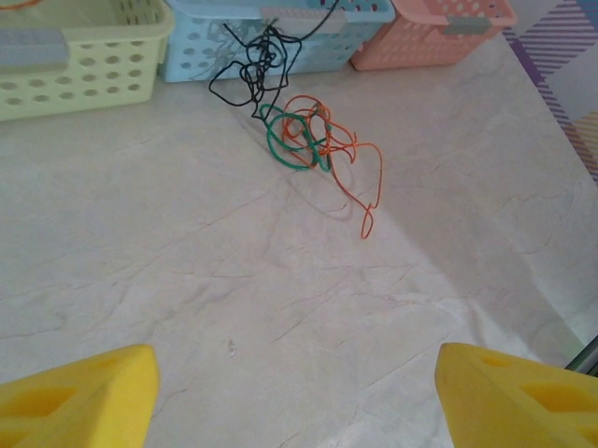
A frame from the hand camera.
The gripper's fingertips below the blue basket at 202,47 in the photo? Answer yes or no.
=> Yes.
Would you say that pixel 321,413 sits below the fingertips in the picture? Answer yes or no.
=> Yes.
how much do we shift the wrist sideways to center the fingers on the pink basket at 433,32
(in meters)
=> Right by 0.143 m.
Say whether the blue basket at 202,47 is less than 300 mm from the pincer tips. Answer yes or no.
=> Yes.
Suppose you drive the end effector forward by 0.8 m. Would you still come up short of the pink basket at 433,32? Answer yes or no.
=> No.
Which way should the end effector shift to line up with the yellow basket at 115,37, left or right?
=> Left.
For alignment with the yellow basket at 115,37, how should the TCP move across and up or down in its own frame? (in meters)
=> Left by 0.100 m, up by 0.078 m.
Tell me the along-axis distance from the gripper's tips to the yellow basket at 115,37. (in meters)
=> 0.161 m.
